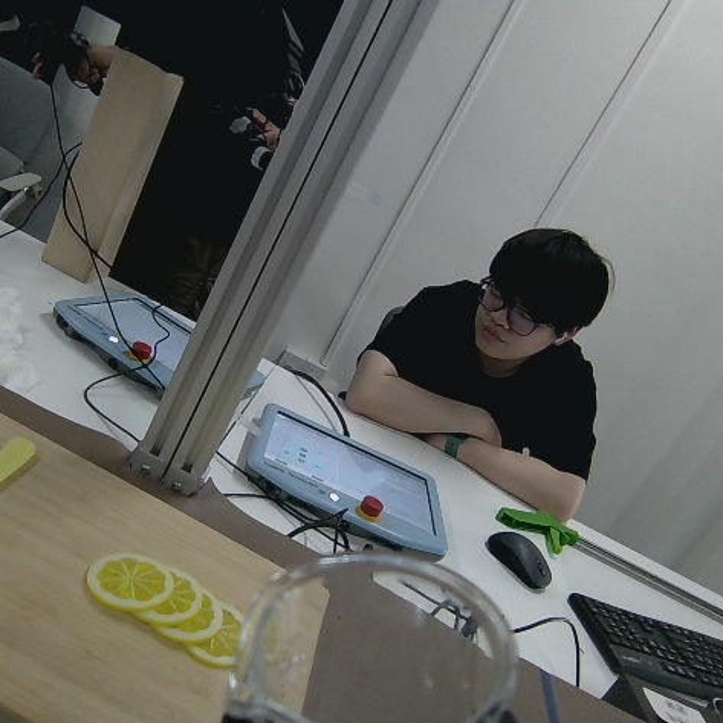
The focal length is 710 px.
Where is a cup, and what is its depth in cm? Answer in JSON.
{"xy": [358, 642], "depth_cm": 16.1}
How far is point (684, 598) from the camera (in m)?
1.244
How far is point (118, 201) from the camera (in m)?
1.235
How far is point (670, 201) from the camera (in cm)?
228.5
